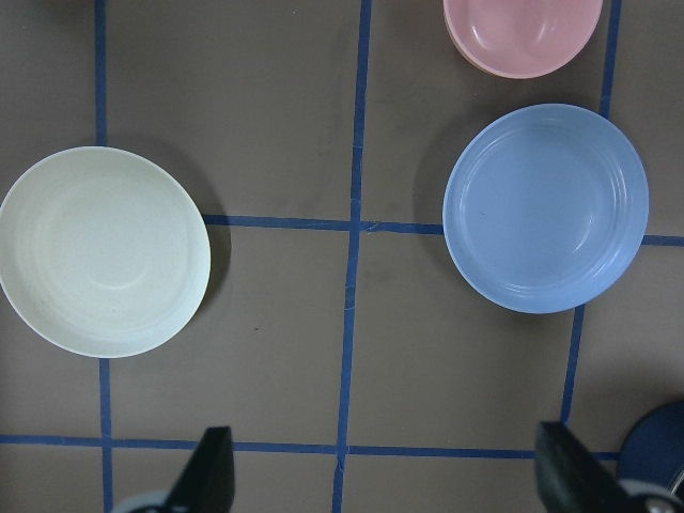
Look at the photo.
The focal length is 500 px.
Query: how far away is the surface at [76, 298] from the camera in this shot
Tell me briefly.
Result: Maybe 19.3 inches.
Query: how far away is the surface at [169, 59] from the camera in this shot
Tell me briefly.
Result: Maybe 18.3 inches.
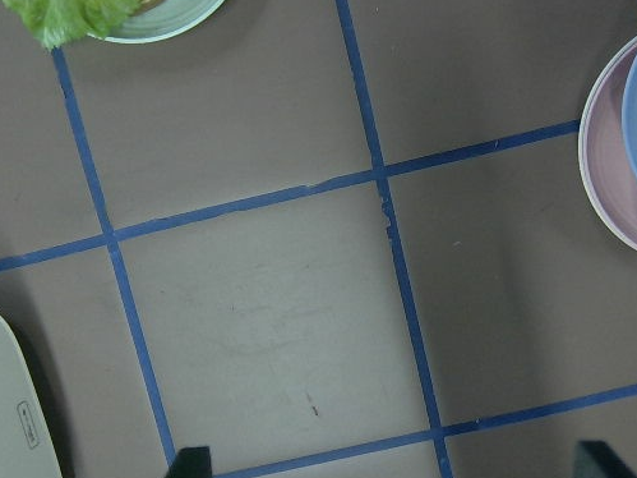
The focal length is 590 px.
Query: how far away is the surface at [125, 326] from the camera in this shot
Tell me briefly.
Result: Maybe 21.0 inches.
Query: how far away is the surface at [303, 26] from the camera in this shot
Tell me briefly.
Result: Maybe 19.5 inches.
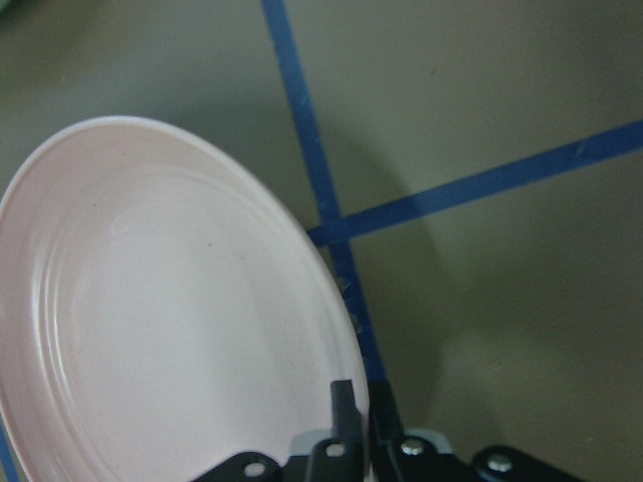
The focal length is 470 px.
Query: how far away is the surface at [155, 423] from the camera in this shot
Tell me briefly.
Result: Maybe 9.0 inches.
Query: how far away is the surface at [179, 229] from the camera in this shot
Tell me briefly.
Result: Maybe 8.2 inches.
